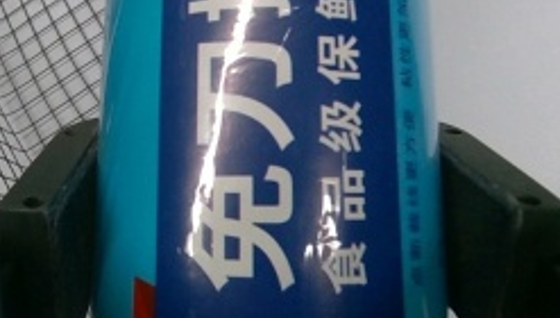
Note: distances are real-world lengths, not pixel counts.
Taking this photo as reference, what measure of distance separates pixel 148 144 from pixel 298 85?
23 mm

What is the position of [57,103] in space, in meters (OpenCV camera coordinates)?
(-0.130, -0.032, 0.272)

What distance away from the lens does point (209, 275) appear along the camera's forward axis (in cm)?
6.5

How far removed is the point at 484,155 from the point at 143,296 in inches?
2.33

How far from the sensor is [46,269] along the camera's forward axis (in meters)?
0.067

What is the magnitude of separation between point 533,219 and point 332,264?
2.9cm

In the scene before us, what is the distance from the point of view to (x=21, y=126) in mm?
271

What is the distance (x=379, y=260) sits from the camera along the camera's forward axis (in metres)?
0.069

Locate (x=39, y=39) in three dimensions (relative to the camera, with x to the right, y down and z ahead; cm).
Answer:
(-14.8, -7.3, 28.3)

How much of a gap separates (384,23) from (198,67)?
0.028m

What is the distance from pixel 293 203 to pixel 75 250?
3.6 cm

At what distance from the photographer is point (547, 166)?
0.798ft

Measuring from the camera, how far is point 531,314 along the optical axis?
79mm

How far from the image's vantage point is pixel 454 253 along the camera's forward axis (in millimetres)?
87

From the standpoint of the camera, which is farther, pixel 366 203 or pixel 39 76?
pixel 39 76

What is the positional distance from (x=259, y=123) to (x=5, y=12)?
29.6 centimetres

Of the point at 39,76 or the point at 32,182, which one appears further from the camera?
the point at 39,76

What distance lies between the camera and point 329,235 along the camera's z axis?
67mm

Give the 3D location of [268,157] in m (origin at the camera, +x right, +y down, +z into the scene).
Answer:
(-0.002, 0.000, 0.067)

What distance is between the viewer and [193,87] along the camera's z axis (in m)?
0.068
